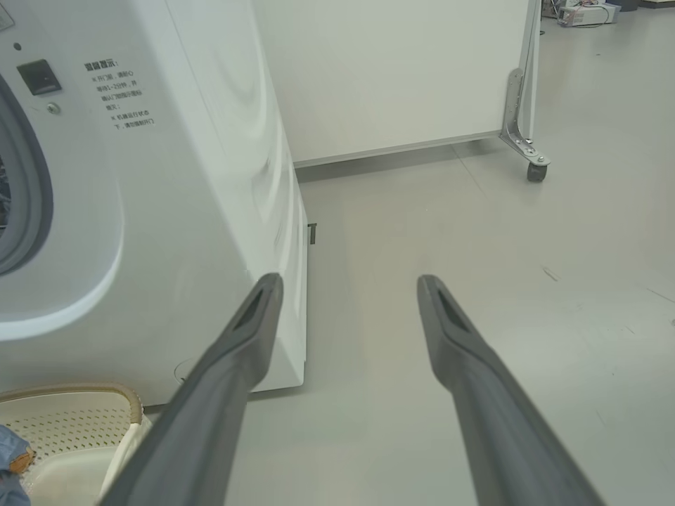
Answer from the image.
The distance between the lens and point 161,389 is 50.2 cm.
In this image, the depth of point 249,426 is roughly 52.3 cm.
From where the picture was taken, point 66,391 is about 44.0 cm away.
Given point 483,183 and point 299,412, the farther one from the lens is point 483,183.
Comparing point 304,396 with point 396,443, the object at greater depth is point 304,396.
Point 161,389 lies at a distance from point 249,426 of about 14.2 cm.
